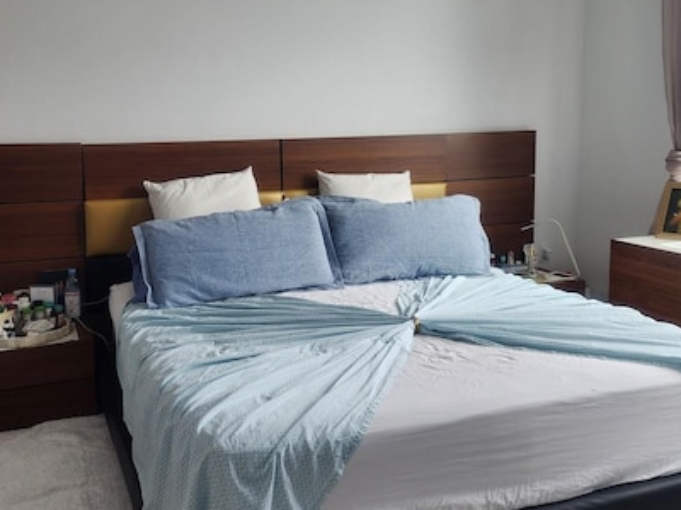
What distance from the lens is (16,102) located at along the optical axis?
9.44 feet

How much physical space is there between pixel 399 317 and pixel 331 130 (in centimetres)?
137

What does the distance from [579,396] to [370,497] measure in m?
0.64

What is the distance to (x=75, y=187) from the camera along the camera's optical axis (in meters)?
2.99

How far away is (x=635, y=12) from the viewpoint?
3693mm

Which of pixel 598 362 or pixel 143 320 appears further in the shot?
pixel 143 320

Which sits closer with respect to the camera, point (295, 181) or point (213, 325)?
point (213, 325)

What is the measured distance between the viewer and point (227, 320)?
8.06ft

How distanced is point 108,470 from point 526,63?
300cm

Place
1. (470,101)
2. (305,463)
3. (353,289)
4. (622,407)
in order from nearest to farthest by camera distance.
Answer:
1. (305,463)
2. (622,407)
3. (353,289)
4. (470,101)

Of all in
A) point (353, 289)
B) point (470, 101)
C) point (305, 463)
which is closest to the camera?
point (305, 463)

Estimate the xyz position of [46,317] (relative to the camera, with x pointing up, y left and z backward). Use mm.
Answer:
(-264, 1244, -2865)

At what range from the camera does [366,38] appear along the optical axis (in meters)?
3.51

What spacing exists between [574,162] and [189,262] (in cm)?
252

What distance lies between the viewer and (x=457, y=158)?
377cm

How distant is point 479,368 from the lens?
2081mm

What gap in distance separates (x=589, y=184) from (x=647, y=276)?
952 millimetres

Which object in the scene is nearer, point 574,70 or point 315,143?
point 315,143

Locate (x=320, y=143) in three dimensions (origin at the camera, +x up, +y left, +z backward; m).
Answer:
(0.56, 0.10, -3.44)

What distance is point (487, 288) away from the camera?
2953mm

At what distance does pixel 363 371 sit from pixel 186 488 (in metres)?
0.60

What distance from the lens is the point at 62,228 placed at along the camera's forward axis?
2.99m

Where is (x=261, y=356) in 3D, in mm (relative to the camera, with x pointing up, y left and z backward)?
(-304, 242, -2111)
